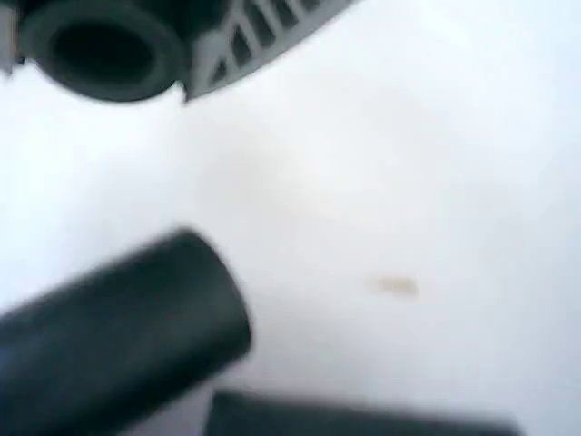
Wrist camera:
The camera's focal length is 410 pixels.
Is point (578, 184) out past 4 inches from the camera? Answer: yes
In terms of depth, which comes first from the camera: point (192, 220) or point (255, 84)? Answer: point (255, 84)
What is the Euclidean distance between point (579, 130) and point (192, 220), in inches? Answer: 5.8 inches
What's the camera depth reading for point (162, 228), in inches? Answer: 6.7 inches
Estimate the camera's range to point (579, 130). Measure in inches. Answer: 5.7 inches
Could you work out the distance between point (255, 84) and point (162, 228), in inches? Answer: 2.9 inches
